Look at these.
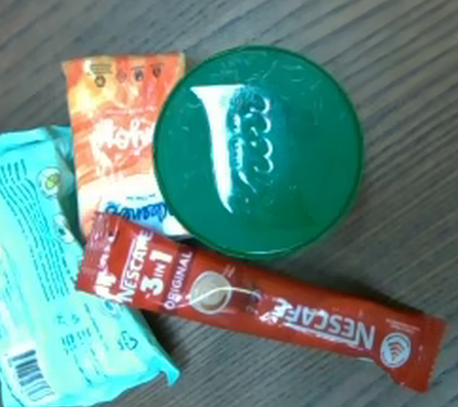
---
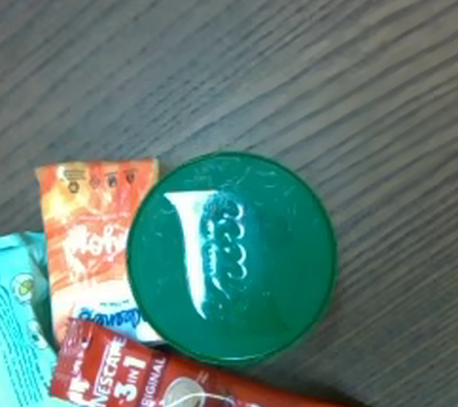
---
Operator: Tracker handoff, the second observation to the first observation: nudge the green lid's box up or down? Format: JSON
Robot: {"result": "up"}
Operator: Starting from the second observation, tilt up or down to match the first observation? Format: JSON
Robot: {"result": "down"}
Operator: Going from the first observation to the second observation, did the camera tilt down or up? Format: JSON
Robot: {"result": "up"}
